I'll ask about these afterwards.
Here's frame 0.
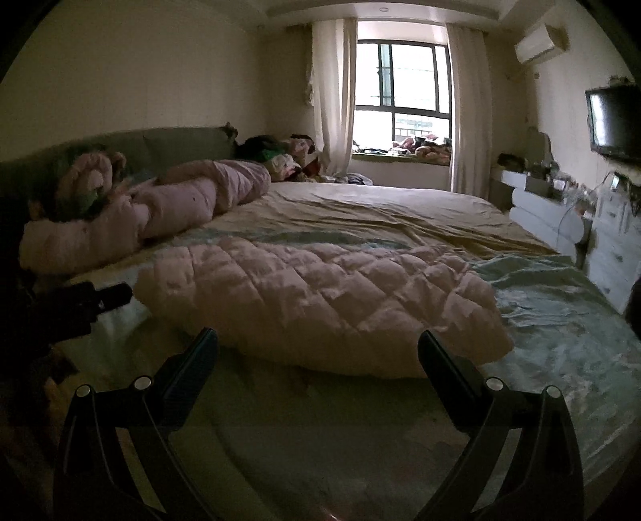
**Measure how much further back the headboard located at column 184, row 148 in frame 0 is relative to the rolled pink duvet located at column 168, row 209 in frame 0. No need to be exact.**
My estimate is 2 ft.

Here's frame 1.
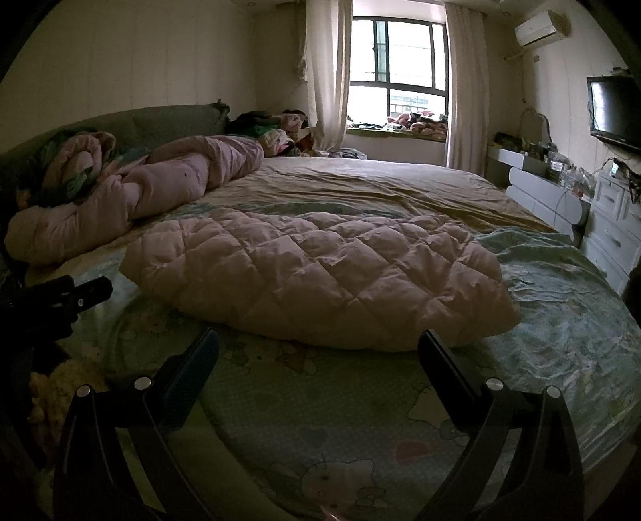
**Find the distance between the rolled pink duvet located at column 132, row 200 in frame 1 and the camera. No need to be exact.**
Depth: 2 ft.

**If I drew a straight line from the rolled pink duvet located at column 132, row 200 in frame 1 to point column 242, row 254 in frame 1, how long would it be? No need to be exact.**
approx 2 ft

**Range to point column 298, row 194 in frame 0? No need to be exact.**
Roughly 5 ft.

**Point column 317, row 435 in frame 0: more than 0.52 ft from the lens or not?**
yes

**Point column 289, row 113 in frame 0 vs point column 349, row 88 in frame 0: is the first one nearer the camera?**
no

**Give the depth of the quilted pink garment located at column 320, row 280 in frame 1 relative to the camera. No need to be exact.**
1 ft or so.

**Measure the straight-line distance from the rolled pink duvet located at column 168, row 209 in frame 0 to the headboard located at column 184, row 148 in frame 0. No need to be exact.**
3 ft

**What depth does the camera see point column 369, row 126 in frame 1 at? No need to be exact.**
It's 9 ft away.

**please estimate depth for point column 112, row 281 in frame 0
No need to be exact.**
Somewhere near 2 ft.

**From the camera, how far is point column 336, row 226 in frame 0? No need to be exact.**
Around 3 ft.

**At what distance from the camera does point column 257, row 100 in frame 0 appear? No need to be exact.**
I'd estimate 8 ft.

